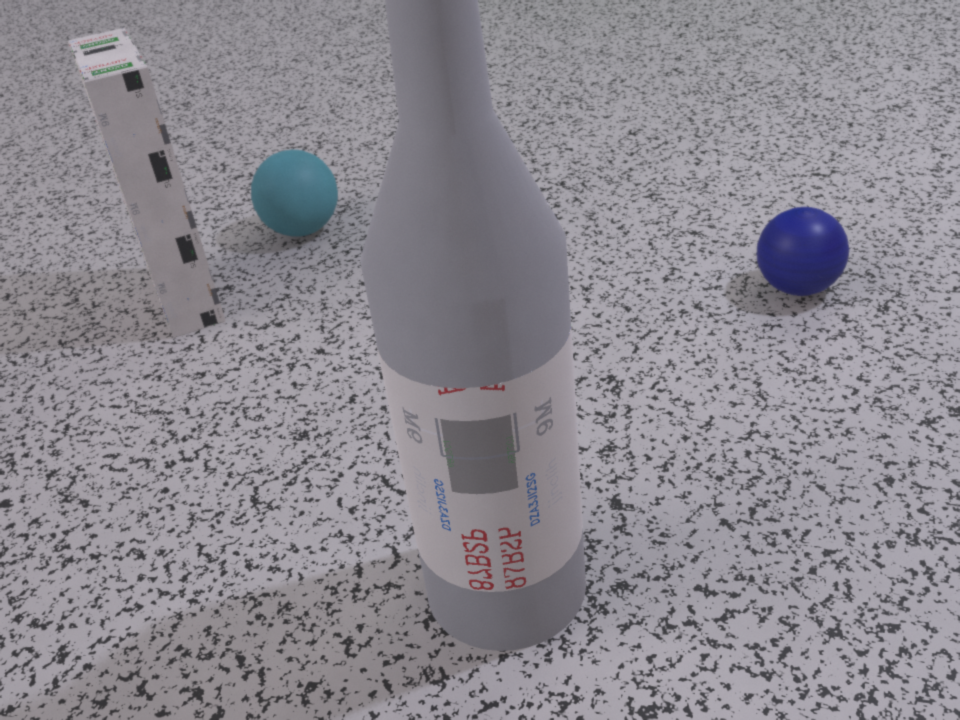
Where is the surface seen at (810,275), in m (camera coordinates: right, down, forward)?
(0.205, -0.052, 0.609)

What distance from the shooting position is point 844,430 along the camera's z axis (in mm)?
534

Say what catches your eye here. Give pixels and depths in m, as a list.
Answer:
- box (148, 177): 0.614 m

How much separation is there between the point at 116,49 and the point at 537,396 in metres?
0.41

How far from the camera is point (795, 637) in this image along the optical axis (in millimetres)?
431

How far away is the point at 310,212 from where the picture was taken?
0.74 metres

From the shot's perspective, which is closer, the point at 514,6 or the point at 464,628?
the point at 464,628

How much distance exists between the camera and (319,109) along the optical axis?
39.09 inches

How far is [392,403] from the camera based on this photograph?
383 millimetres

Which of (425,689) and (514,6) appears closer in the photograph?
(425,689)

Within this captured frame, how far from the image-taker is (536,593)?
1.387ft

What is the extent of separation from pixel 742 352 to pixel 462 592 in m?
0.26

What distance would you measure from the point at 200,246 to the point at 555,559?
356mm

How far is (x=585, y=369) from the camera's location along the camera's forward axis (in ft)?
1.97

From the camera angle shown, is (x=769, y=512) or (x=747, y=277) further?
(x=747, y=277)

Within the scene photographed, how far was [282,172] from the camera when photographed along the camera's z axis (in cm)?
73.4

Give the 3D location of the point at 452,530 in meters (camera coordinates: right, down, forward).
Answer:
(-0.011, 0.069, 0.401)

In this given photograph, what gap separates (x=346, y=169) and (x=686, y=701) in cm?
59.1
